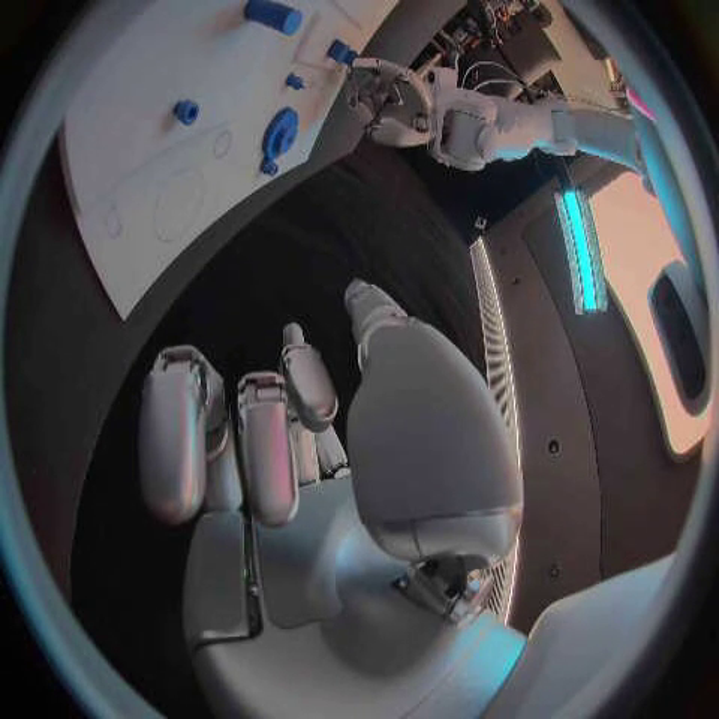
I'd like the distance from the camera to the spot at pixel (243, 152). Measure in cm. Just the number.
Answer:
16.4
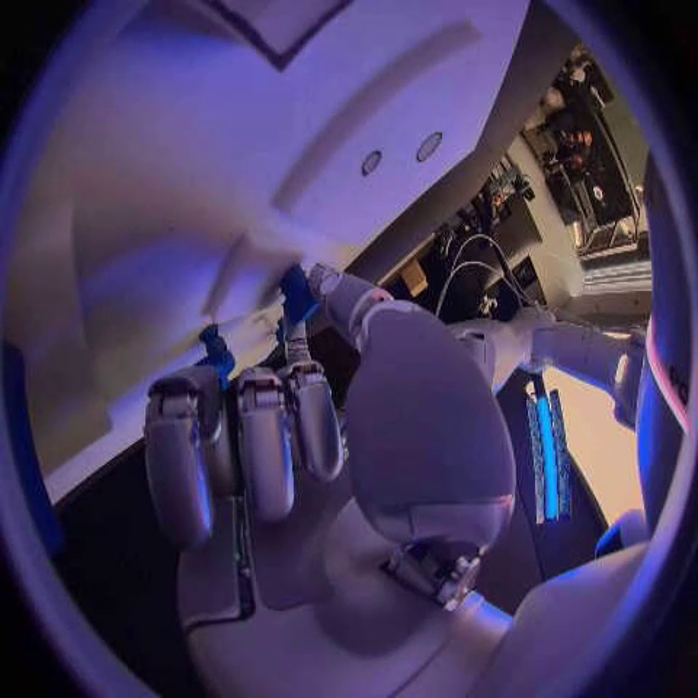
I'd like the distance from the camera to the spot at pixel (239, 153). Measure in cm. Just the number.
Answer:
4.4
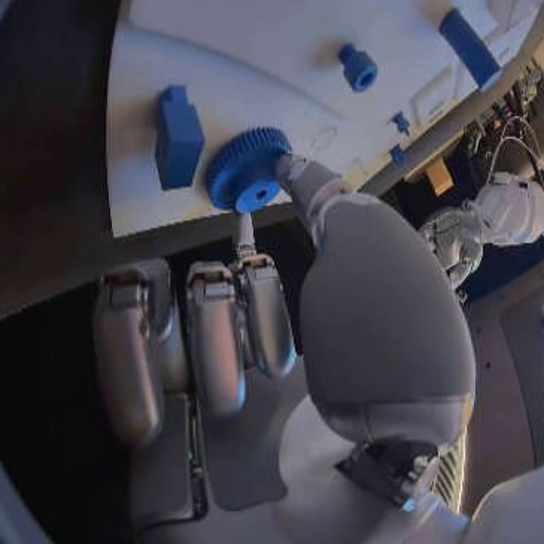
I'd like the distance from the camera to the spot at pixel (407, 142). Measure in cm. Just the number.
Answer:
25.5
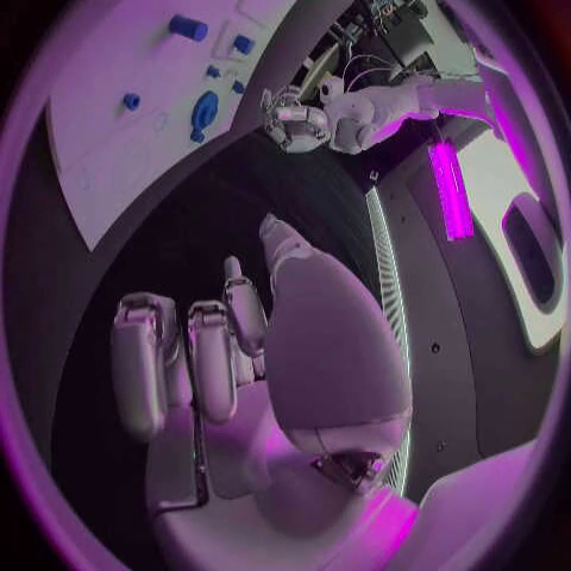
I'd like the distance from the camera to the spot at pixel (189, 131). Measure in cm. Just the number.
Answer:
20.9
